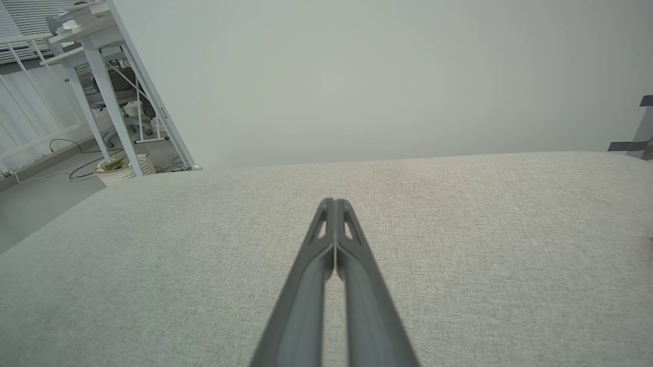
> Depth of the point at (464,250) from the viewer?
0.24 m
> Does the point at (281,271) sit beyond the 0.1 m mark from the camera? Write 1 for yes and 0 for no.
1
> how far is the point at (267,65) from the point at (157,292) in real life
0.54 m
